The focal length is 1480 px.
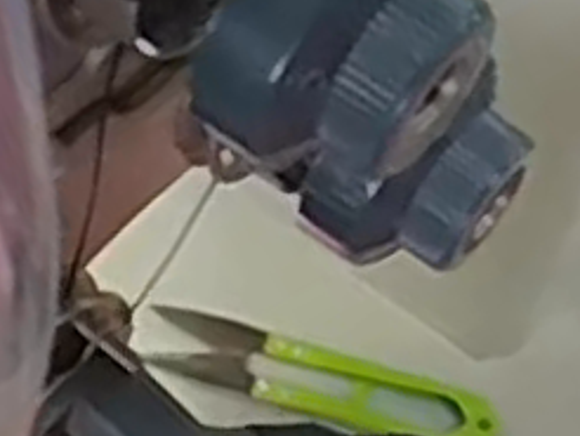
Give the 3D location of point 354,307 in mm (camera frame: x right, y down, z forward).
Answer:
(22, 31, 515)

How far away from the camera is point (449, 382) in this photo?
1.663ft

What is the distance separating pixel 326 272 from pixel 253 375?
0.04 m

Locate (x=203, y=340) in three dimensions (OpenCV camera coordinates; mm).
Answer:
(-29, 41, 503)

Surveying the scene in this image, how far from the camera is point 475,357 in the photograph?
0.51 m

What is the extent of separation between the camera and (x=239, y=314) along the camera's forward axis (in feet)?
1.68

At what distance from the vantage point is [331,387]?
49.1 centimetres

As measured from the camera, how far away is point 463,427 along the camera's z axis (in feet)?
1.60

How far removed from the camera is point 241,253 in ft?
1.69

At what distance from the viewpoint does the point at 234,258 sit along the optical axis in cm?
51.5

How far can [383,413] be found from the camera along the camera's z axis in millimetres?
486

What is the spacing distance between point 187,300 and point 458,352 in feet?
0.31

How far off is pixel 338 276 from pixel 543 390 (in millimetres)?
79

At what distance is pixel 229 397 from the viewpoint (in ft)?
1.58

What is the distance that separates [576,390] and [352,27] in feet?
1.41

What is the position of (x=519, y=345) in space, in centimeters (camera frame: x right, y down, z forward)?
(7.8, 4.3, 50.8)

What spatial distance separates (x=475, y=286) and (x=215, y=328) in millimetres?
90
